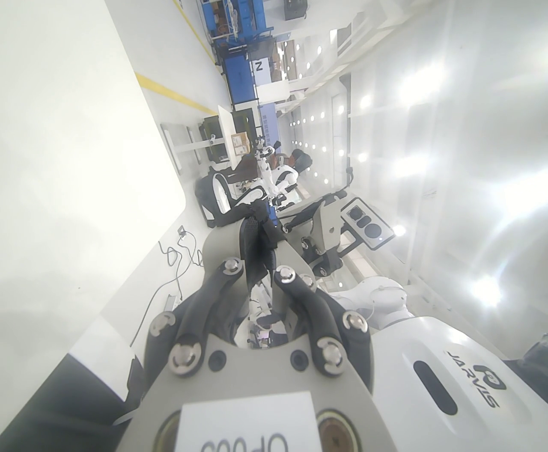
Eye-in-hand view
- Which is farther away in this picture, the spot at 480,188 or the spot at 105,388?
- The spot at 480,188.
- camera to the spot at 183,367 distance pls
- 6.0 cm.
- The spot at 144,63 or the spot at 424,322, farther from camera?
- The spot at 144,63.
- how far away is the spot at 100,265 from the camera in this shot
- 29.6 cm.
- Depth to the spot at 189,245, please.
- 200.8 cm.
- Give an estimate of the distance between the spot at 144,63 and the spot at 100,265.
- 233.0 cm.
